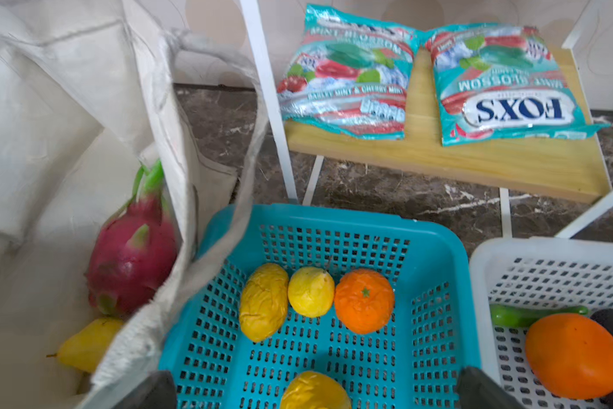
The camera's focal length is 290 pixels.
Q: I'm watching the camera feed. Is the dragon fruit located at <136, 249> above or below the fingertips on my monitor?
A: above
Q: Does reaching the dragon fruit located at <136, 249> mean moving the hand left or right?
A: left
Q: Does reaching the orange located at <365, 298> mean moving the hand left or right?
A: right
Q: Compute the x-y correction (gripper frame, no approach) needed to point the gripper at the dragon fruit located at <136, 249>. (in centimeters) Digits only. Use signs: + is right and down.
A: [-19.8, 8.6]
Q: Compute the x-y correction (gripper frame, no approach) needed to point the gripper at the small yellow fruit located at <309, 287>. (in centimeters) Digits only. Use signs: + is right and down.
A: [-0.5, 11.8]
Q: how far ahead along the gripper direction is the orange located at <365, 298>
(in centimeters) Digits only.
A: 18.0
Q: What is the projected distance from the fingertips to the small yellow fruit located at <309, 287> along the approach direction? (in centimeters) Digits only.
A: 19.0
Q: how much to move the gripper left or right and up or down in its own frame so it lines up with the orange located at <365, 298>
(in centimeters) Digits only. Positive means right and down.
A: [5.4, 12.4]
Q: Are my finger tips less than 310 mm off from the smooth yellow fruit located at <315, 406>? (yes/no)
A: yes
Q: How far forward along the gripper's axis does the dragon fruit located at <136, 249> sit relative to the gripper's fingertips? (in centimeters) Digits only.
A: 21.5
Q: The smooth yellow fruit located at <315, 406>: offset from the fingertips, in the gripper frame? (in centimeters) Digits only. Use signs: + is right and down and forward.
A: [0.1, 16.2, 9.5]
